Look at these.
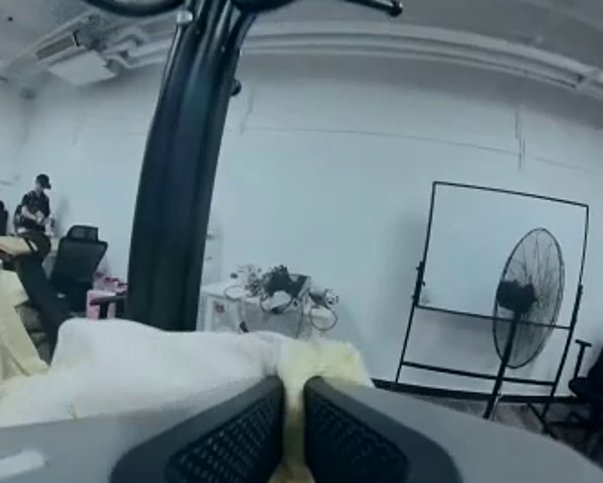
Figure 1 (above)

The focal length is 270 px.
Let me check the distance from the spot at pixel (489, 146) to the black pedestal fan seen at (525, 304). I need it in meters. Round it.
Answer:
1.3 metres.
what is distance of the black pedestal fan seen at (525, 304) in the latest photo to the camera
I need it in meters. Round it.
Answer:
1.3 metres.
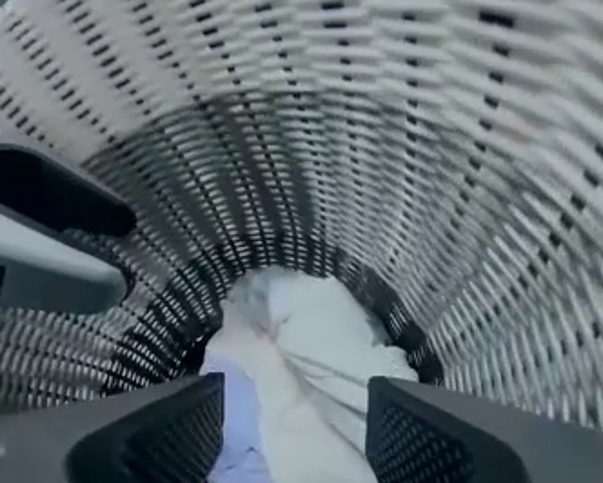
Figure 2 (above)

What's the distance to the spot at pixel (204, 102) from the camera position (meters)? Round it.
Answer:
0.2 metres.
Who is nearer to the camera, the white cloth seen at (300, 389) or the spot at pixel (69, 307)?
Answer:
The spot at pixel (69, 307).
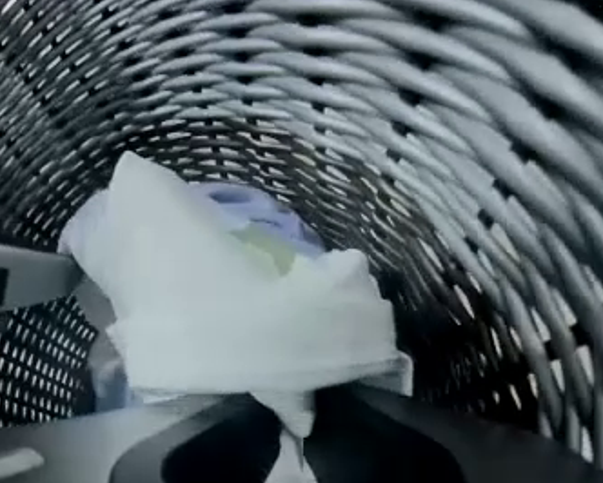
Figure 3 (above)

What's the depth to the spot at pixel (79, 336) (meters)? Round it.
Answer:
0.2 metres.
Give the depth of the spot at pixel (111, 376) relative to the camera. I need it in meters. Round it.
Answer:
0.2 metres.
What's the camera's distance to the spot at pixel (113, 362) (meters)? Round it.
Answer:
0.2 metres.
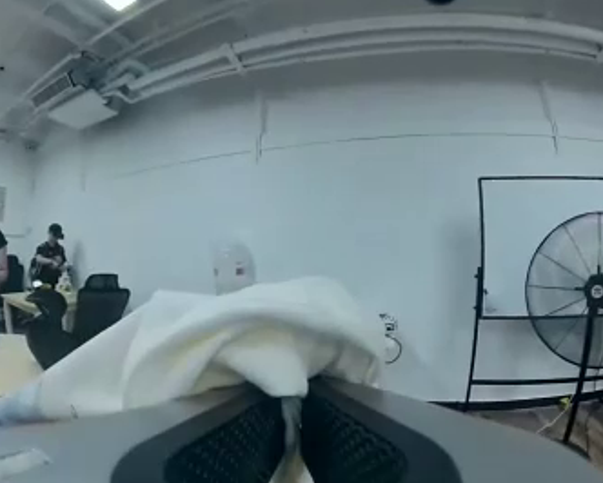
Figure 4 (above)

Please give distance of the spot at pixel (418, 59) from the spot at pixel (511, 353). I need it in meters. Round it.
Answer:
2.4 metres.
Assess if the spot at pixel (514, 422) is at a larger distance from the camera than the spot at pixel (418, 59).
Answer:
No.
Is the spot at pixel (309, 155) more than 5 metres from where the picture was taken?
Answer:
No.
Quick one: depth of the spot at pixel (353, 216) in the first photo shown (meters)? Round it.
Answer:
2.2 metres.
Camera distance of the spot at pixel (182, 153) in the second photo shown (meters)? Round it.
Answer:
0.2 metres.
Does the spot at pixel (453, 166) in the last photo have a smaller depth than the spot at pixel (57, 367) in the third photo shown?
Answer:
No.
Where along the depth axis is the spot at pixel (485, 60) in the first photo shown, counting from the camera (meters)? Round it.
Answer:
1.6 metres.
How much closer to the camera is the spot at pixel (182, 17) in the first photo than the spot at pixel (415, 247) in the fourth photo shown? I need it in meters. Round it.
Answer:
1.7 metres.
